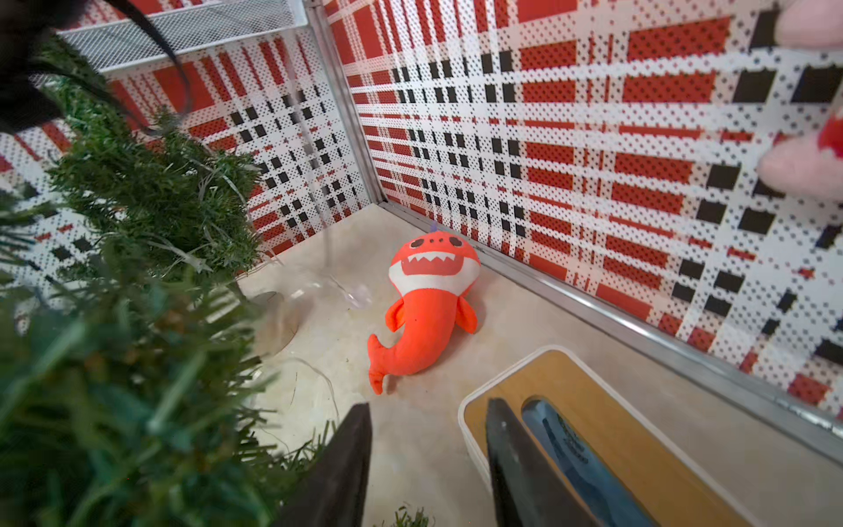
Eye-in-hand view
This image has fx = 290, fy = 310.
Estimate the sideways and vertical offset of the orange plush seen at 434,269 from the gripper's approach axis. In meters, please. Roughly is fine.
0.01 meters right / 0.10 meters down
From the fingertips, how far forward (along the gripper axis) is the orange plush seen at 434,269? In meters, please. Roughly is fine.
0.28 meters
